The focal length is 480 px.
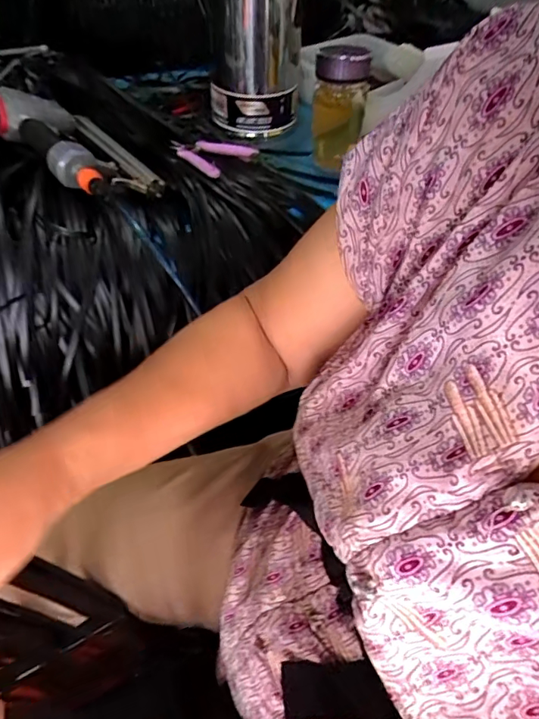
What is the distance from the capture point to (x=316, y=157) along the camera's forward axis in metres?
0.770

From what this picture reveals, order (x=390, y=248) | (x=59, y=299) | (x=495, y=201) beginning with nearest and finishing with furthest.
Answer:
(x=495, y=201) < (x=390, y=248) < (x=59, y=299)

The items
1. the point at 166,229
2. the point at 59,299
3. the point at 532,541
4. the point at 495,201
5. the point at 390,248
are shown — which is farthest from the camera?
the point at 166,229

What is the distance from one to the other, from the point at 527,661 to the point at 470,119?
23.3cm

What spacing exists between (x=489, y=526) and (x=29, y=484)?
19.6 cm

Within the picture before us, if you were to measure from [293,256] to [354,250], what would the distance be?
9.1 centimetres

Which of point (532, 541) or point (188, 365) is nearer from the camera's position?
point (532, 541)

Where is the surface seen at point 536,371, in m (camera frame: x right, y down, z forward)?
(0.105, 0.005, 0.190)

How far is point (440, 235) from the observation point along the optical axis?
0.235 metres

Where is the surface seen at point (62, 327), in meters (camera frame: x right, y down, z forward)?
(-0.252, -0.039, 0.585)

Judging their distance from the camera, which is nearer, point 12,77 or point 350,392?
point 350,392

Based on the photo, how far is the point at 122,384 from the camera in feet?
1.014

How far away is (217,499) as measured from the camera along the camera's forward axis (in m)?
0.466

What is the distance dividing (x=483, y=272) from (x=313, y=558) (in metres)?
0.210

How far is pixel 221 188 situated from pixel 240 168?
6.5cm

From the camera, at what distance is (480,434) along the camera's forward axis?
0.645 ft

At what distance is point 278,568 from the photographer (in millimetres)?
329

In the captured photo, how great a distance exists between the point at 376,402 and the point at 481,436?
65 mm

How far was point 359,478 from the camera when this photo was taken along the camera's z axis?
23.1 cm

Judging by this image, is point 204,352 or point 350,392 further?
point 204,352

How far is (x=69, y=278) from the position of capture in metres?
0.584

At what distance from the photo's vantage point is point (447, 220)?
232 millimetres

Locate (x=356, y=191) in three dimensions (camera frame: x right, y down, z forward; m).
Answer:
(0.049, -0.094, 0.270)
